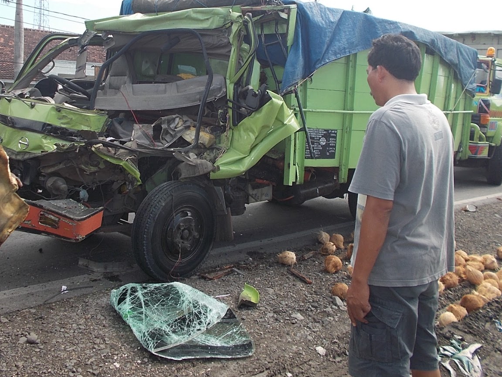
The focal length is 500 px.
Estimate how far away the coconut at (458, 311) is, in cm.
378.3
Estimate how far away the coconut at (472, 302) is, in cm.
388.7
